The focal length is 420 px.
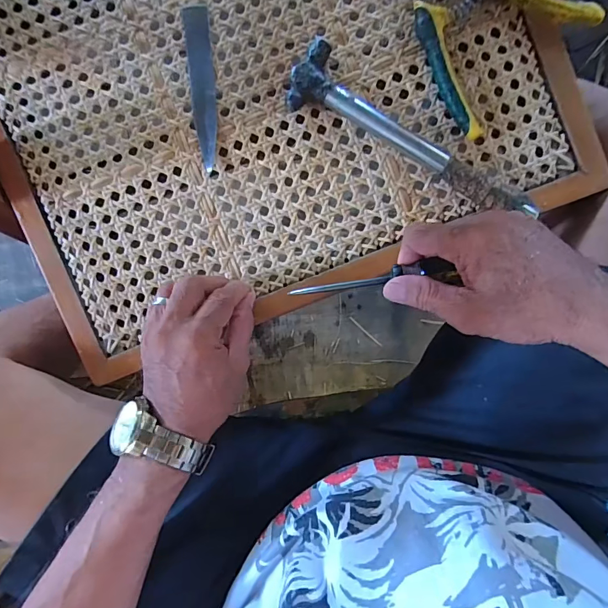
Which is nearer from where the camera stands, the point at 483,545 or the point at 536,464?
the point at 483,545

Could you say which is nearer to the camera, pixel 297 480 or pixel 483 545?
pixel 483 545

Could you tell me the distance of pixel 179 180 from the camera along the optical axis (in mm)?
377

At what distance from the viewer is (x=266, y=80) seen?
36.6 centimetres

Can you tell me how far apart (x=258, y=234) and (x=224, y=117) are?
0.107 metres

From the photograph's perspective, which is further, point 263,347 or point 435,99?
point 263,347

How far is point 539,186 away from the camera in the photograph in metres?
0.366

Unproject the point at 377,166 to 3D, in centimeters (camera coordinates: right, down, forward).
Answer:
(6.5, -12.2, 37.0)

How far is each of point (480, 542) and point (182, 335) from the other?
0.226 m

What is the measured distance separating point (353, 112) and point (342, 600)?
35.2 cm

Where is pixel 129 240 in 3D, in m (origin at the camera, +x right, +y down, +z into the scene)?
(-0.160, -0.058, 0.382)

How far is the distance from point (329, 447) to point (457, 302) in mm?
197

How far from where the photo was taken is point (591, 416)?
0.373m

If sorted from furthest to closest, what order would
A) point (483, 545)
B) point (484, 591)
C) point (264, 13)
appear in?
point (264, 13) > point (483, 545) > point (484, 591)

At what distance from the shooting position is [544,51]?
357 mm

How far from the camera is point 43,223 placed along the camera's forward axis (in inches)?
15.03

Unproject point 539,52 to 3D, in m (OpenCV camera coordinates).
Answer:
(0.202, -0.216, 0.358)

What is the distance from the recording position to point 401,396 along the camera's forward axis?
1.469 feet

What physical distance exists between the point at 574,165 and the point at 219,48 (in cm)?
32.6

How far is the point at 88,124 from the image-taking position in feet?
1.222

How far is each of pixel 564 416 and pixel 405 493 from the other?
18.1cm

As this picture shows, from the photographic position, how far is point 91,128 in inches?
14.66

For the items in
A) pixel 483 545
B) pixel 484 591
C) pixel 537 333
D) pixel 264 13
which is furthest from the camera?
pixel 264 13
